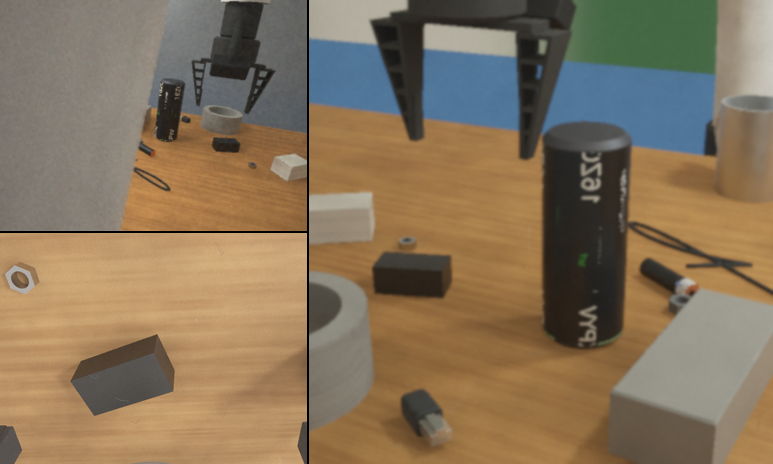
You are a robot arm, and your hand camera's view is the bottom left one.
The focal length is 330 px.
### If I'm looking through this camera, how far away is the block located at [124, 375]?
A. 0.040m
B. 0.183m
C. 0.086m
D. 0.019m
B

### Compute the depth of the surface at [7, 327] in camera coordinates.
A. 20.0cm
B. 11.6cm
A

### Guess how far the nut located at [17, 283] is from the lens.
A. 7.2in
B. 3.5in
A

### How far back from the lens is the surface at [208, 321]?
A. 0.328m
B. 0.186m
B

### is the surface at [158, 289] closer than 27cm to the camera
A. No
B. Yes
B

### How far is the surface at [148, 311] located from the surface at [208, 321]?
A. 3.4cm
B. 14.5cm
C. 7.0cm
A

